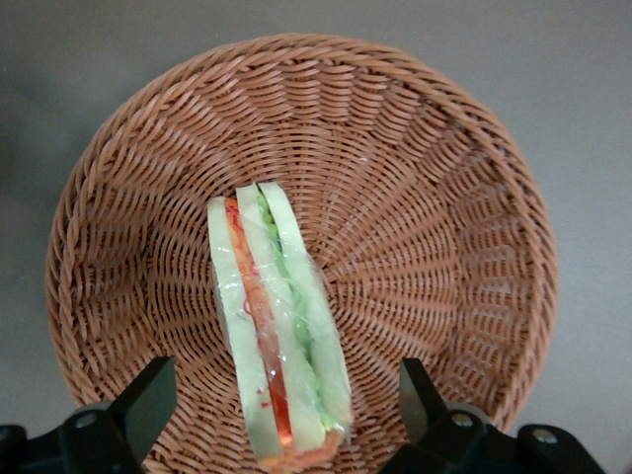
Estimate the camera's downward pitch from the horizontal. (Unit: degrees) 84
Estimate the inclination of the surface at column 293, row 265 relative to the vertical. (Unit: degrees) 45
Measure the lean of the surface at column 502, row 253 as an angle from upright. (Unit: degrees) 28
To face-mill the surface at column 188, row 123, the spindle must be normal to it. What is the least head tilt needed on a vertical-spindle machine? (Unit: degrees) 64
